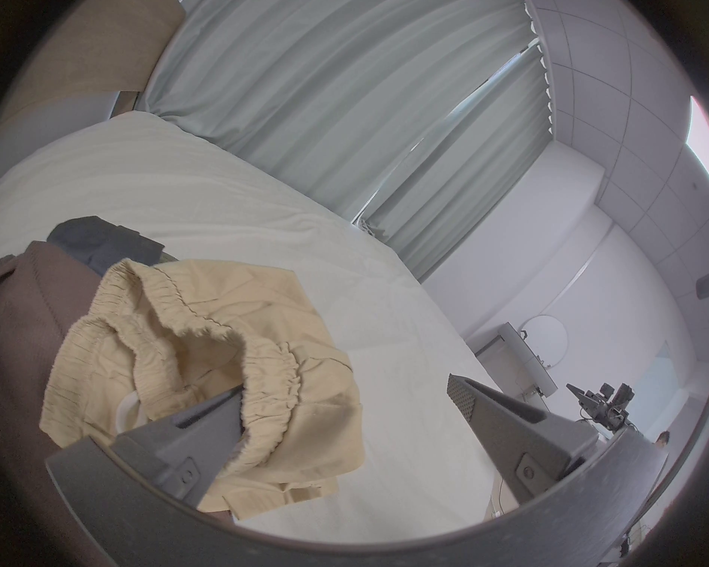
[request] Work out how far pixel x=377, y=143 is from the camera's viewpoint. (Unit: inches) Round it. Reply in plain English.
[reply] The estimated depth of pixel x=377, y=143 from the camera is 39 in.
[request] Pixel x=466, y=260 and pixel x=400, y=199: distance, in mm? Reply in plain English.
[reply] As the crow flies, pixel x=466, y=260 to pixel x=400, y=199 is 1227 mm.
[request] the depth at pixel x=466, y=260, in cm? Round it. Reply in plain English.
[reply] The depth of pixel x=466, y=260 is 204 cm.
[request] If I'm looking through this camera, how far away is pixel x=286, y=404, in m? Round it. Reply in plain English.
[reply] The z-distance from the camera to pixel x=286, y=404 is 0.08 m.
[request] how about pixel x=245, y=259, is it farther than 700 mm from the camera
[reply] nope
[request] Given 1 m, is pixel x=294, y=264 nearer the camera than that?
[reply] yep
